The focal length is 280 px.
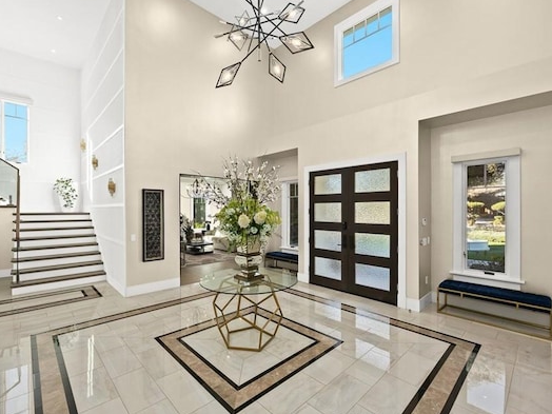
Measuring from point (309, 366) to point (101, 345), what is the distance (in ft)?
7.67

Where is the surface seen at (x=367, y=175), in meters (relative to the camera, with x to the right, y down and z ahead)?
(1.58, -0.55, 4.91)

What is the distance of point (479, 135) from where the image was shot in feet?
13.8

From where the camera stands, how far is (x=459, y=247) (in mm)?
4437

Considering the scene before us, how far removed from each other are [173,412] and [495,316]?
4330mm

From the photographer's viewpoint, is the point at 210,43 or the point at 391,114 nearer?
the point at 391,114

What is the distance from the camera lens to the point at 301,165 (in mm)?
5854

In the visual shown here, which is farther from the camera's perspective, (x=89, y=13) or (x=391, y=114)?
(x=89, y=13)

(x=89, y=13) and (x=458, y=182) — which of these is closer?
(x=458, y=182)

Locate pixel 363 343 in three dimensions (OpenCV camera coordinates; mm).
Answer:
(1000, 1563, 3240)

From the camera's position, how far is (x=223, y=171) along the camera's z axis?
20.4 feet

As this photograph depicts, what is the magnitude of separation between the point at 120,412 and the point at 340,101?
574 cm

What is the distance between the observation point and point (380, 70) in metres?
5.09

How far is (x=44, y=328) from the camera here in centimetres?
352

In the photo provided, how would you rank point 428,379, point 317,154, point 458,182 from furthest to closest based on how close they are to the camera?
1. point 317,154
2. point 458,182
3. point 428,379

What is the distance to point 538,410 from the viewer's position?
7.40 feet

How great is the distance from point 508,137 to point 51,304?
7274mm

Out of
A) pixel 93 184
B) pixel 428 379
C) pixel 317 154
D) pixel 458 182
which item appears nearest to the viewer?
pixel 428 379

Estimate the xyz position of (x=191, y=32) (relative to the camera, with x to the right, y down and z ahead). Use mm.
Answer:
(-1777, -3654, 5721)

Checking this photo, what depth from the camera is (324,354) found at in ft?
9.82

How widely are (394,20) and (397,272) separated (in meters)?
4.28

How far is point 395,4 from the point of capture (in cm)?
488

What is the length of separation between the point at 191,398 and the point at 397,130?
443 cm
